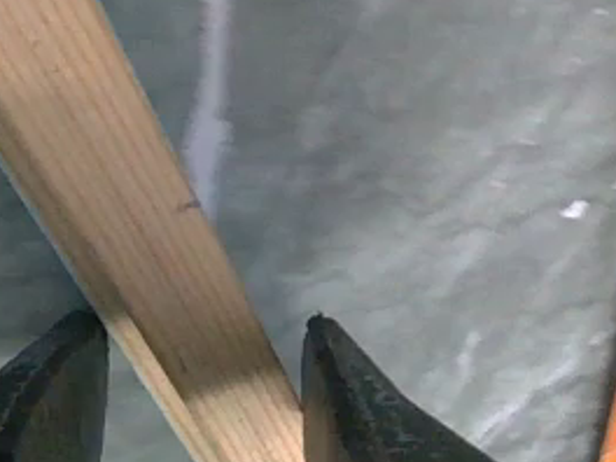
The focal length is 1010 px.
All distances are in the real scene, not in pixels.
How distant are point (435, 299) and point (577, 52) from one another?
0.05 m

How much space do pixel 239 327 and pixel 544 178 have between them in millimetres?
61

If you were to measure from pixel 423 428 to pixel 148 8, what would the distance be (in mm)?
63

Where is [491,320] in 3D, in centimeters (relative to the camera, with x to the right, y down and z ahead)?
(3.3, 1.6, 18.7)

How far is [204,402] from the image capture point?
148 mm

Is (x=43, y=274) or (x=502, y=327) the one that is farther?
(x=502, y=327)

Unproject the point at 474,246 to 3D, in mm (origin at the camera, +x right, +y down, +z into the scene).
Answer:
(28, 3, 174)

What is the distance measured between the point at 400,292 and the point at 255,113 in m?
0.05

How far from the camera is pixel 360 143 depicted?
152mm

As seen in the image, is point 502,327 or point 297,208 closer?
point 297,208

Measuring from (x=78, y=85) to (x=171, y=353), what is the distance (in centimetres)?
4.3

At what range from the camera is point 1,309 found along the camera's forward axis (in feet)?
0.47

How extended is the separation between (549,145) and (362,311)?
1.62 inches

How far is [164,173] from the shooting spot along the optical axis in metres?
0.13

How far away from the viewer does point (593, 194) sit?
179 millimetres

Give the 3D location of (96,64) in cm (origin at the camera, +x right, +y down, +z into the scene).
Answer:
(-2.5, -1.9, 11.6)

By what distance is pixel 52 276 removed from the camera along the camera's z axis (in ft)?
0.47

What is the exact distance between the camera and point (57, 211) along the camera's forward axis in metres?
0.12

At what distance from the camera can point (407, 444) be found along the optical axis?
0.311 ft

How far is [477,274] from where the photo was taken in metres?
0.18
